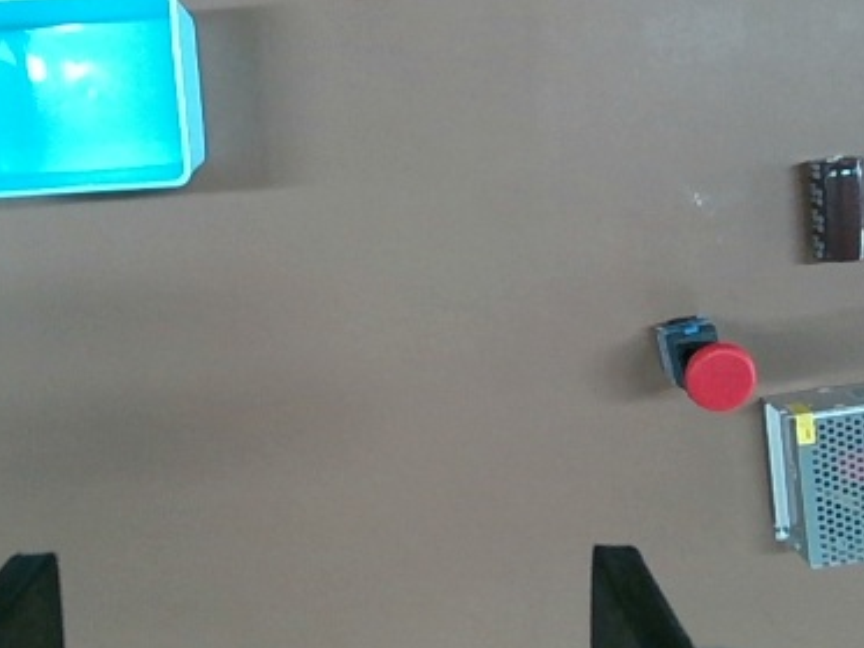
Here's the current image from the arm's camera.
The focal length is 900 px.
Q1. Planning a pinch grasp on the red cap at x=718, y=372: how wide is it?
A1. 1.5 inches

